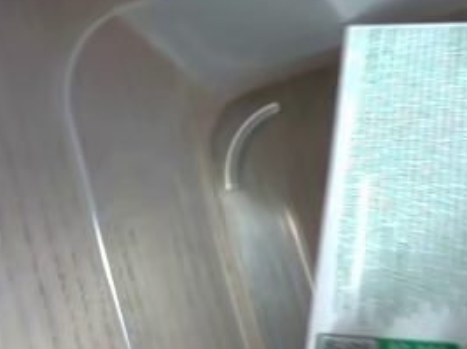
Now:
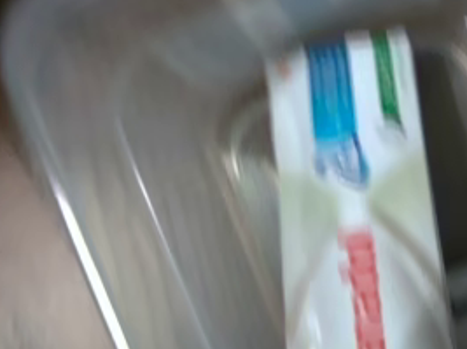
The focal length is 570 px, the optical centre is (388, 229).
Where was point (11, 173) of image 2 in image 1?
out of view
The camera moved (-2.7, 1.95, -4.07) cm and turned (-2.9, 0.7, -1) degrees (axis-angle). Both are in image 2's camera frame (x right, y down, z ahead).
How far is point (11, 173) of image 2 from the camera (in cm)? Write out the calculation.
Match in image 1: out of view, so can't triangulate
Depth by eye ~ 22.6 cm
